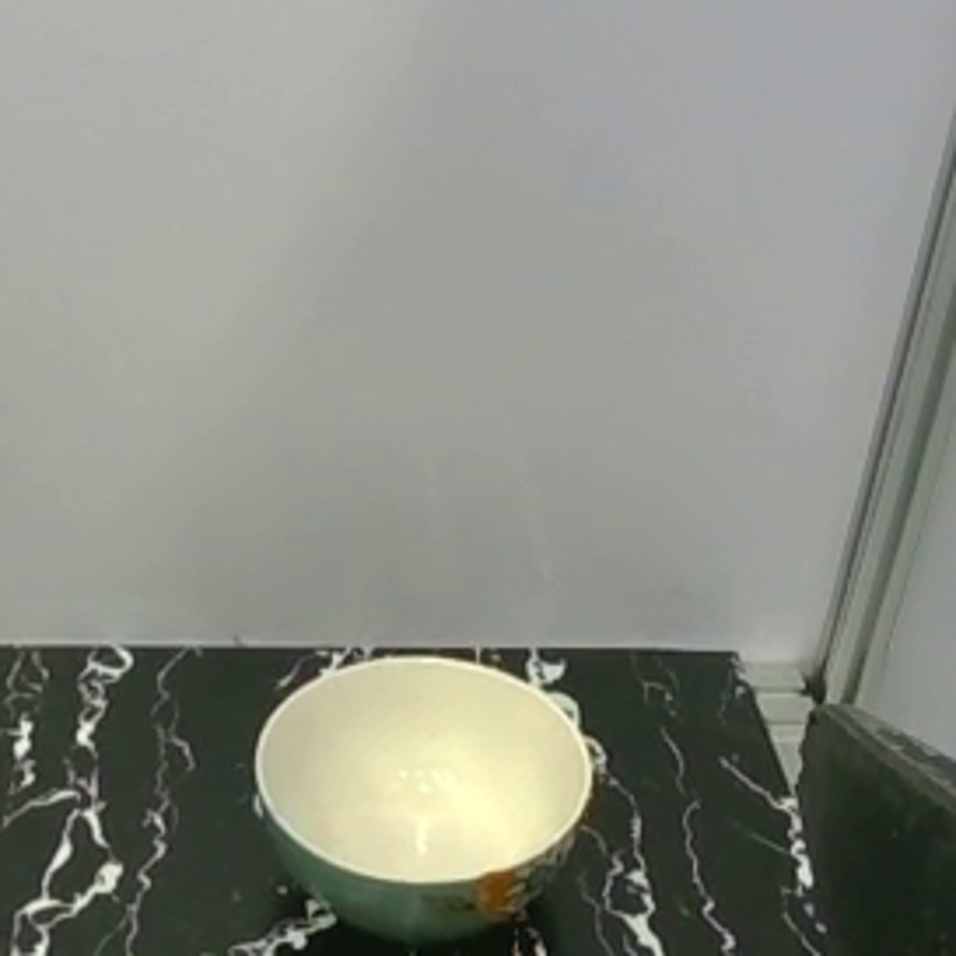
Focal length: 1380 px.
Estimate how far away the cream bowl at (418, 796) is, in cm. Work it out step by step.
Real span ≈ 15.0 cm
Edges: (260, 798), (593, 798)
Span in pixels = 593 - 260 = 333 px
Distance = focal length * real span / span in pixels = 1380 * 15.0 / 333 = 62.2 cm
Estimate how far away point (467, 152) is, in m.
0.670
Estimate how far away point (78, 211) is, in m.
0.675
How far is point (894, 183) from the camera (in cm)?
69.0
